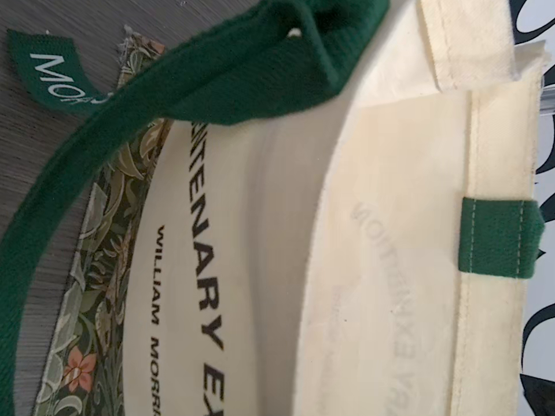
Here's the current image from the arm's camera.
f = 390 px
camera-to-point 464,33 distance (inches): 6.9
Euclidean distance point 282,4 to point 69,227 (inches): 8.2
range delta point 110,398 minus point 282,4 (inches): 6.3
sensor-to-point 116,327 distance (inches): 9.9
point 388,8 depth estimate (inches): 3.7
